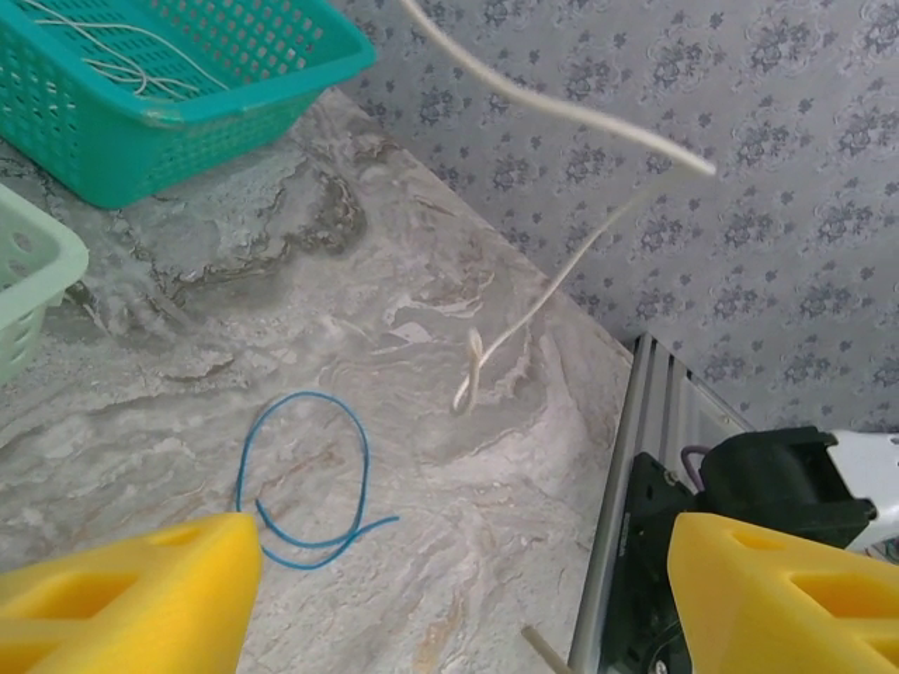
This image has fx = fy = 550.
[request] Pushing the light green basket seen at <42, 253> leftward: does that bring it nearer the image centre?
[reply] No.
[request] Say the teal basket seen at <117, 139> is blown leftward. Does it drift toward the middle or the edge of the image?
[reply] The edge.
